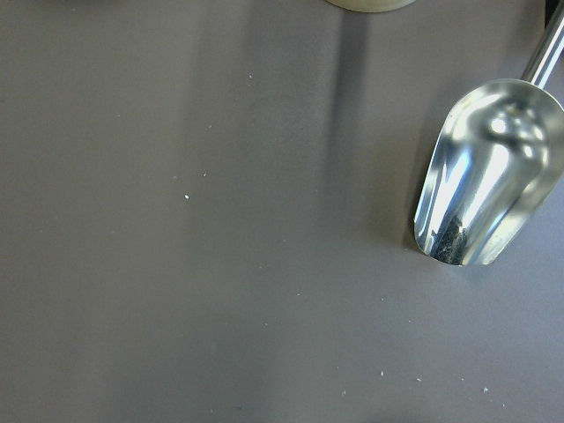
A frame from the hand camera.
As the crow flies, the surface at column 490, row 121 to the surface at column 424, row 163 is 5.9 centimeters.
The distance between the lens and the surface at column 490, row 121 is 32.3 centimeters.
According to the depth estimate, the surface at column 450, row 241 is 31.9 centimeters from the camera.
